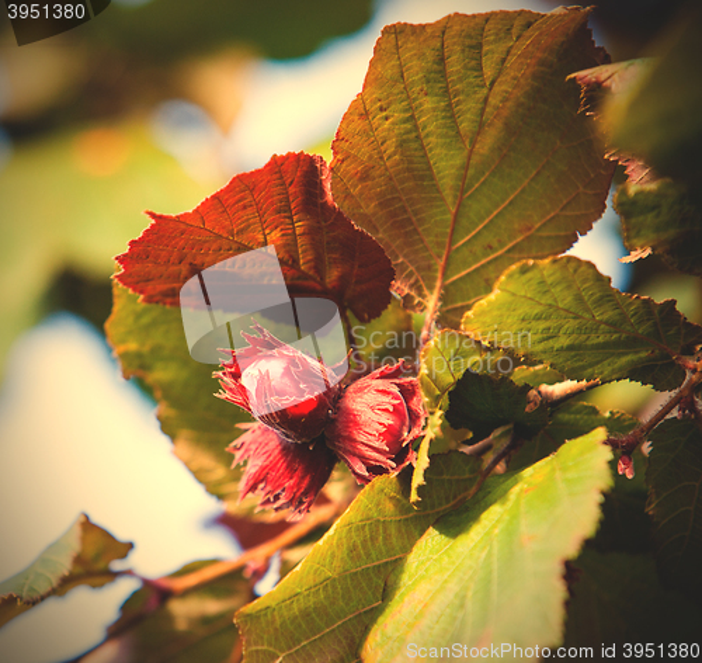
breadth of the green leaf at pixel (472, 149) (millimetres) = 82
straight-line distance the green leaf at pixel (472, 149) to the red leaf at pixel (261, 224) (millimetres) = 60
